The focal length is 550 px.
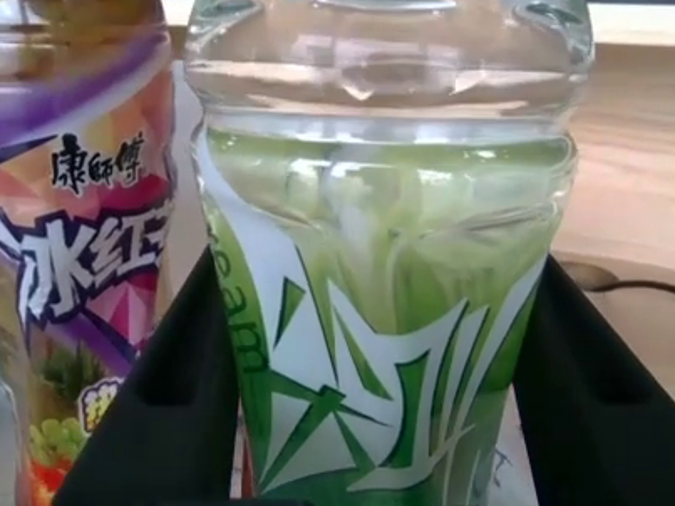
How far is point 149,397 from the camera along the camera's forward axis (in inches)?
3.25

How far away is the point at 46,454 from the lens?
6.26 inches

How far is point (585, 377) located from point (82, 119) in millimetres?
112

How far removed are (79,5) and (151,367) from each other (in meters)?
0.08

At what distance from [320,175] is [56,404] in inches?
4.71

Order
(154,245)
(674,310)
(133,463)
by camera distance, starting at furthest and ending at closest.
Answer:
1. (674,310)
2. (154,245)
3. (133,463)

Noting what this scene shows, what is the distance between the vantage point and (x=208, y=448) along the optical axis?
7.7 cm

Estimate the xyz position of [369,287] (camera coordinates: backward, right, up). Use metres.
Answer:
(-0.080, 0.004, -0.005)

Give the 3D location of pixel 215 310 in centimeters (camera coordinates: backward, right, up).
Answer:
(-9.8, -2.2, -1.0)

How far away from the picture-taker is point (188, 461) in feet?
0.23

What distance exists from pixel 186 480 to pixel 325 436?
28mm

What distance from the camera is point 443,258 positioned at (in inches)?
3.10

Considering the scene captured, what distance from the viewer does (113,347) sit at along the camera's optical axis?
149 mm

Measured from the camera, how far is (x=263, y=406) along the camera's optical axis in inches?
3.65

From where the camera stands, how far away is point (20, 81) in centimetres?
11.5

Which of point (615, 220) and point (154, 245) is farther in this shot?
point (615, 220)

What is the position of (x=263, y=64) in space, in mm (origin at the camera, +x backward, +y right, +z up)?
(-78, -11, 27)

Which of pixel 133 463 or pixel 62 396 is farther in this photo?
pixel 62 396

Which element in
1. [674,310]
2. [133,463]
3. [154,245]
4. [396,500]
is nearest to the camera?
[133,463]

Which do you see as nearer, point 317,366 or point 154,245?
point 317,366

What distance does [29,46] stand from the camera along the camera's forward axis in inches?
4.54

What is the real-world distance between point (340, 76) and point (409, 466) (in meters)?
0.06

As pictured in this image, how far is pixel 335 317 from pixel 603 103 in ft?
1.23
